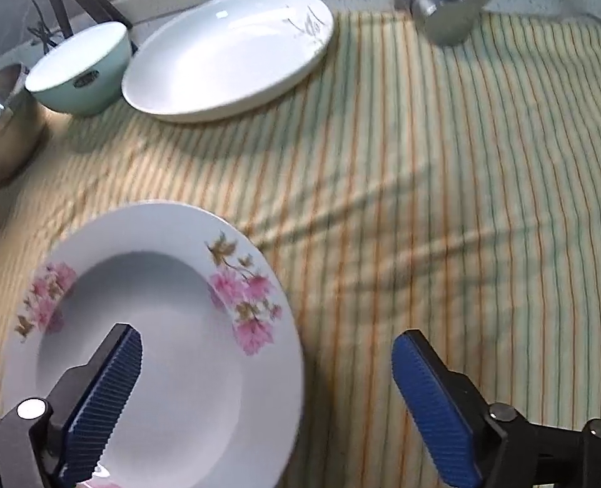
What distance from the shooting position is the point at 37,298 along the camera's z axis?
21.3 centimetres

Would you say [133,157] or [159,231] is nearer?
[159,231]

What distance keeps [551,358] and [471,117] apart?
0.511 feet

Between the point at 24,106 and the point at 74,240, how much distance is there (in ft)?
0.573

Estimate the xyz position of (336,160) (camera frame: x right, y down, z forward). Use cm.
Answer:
(2.3, -5.1, 23.5)

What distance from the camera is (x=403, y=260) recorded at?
202mm

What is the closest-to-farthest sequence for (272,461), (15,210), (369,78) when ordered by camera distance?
(272,461)
(369,78)
(15,210)

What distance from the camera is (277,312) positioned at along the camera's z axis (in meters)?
0.175

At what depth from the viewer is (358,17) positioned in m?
0.293

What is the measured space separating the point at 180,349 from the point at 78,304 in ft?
0.264

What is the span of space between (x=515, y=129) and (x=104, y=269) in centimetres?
27.8

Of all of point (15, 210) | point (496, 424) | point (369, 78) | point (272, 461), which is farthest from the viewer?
point (15, 210)

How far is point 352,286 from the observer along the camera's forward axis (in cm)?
20.2

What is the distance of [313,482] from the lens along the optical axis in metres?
0.164

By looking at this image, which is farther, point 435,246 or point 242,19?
point 242,19

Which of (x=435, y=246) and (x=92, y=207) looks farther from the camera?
(x=92, y=207)

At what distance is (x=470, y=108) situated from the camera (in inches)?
9.04

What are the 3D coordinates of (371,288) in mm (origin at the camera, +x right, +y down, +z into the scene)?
(37, 24, 199)

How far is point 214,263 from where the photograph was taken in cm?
19.6

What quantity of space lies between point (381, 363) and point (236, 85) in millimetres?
233

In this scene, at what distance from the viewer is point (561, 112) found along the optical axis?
213 millimetres

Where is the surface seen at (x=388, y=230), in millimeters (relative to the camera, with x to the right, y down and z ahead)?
(49, -7, 210)

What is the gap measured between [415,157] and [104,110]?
28.1 cm
